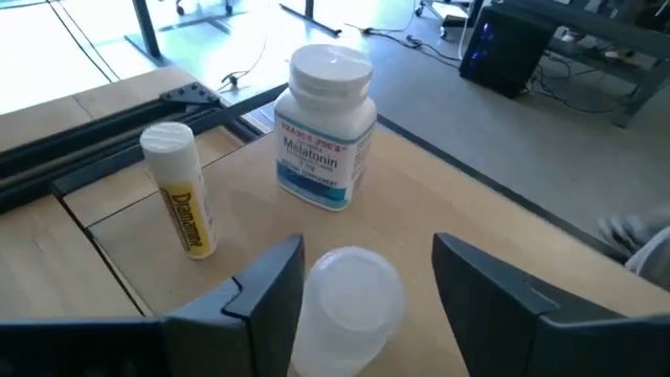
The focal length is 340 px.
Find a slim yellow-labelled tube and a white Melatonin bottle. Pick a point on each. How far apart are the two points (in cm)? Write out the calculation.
Slim yellow-labelled tube: at (184, 199), depth ~ 14.2 cm
White Melatonin bottle: at (326, 125), depth ~ 16.3 cm
Difference across the image ~ 6.8 cm
Depth difference = 16.3 - 14.2 = 2.1 cm
Total distance = sqrt(difference across the image**2 + depth difference**2) = sqrt(6.8**2 + 2.1**2) = 7.1 cm
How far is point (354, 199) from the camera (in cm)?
20.9
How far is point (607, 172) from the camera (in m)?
1.88
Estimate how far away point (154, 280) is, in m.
0.16
